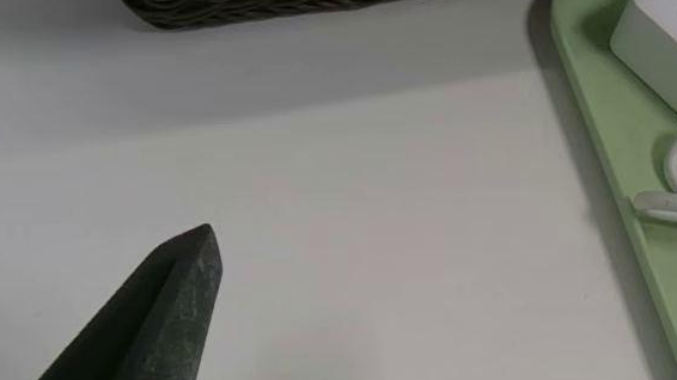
What's the depth of the spot at pixel (62, 294) in this frame? Answer: 28.2 centimeters.
How far back from the lens is the spot at pixel (24, 313)? Answer: 27.9 centimeters.
So how far away from us is the spot at pixel (284, 123) in this picture? Answer: 31.7 centimeters.
How distant is the spot at pixel (95, 361) from the spot at pixel (276, 220)? Answer: 20.1 centimeters.
Estimate depth: the spot at pixel (322, 314). Answer: 27.5 centimeters.
